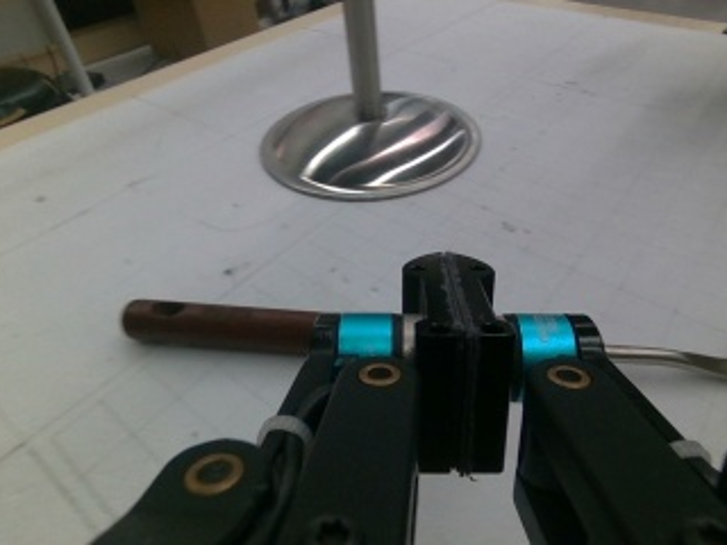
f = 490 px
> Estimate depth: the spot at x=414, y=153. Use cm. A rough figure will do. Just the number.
31
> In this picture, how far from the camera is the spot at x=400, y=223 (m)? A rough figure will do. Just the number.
0.27
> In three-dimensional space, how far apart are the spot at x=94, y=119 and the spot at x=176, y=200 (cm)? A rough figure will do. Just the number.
16
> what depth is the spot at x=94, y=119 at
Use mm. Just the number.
398
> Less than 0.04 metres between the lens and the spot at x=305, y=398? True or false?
false
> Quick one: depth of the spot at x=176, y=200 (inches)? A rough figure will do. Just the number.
12
